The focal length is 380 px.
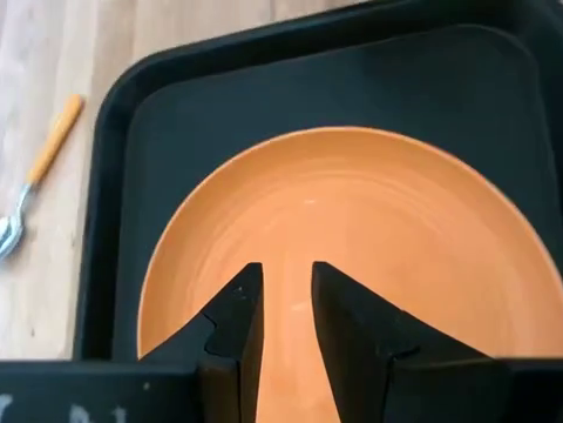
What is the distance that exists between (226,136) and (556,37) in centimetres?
22.7

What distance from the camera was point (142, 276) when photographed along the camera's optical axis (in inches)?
11.78

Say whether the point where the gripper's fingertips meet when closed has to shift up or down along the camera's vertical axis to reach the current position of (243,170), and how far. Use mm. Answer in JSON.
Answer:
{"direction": "up", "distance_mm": 49}

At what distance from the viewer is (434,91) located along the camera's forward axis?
27.4cm

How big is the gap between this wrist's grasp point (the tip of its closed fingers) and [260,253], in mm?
165

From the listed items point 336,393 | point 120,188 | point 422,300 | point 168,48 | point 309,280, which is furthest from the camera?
point 168,48

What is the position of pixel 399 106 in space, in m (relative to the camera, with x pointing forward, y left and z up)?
(0.278, -0.083, 0.075)

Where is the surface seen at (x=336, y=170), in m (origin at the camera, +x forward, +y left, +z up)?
(0.264, -0.037, 0.028)

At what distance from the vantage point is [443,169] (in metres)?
0.233

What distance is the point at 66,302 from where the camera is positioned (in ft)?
1.030

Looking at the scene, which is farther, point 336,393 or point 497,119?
point 497,119

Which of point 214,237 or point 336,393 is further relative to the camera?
point 214,237

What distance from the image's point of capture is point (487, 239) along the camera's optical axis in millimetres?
218

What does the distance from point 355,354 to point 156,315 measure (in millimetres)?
217

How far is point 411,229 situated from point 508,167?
0.238 ft

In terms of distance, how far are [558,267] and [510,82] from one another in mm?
122

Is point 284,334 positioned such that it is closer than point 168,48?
Yes

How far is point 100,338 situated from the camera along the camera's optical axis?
0.287 m

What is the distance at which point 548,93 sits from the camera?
0.248m

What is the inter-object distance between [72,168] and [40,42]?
6.64 inches

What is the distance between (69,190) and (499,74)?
359 millimetres

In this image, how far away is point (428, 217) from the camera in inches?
9.52

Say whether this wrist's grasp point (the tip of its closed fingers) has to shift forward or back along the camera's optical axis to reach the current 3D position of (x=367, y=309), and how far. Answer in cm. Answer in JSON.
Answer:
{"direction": "back", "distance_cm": 3.5}

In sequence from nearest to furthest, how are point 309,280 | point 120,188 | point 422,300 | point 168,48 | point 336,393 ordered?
point 336,393
point 422,300
point 309,280
point 120,188
point 168,48

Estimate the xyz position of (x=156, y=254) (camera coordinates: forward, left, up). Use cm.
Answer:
(26.3, 8.9, -3.0)

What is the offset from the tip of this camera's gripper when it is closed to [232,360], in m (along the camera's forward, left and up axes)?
(-0.055, 0.009, -0.002)

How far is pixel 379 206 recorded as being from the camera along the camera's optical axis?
0.842ft
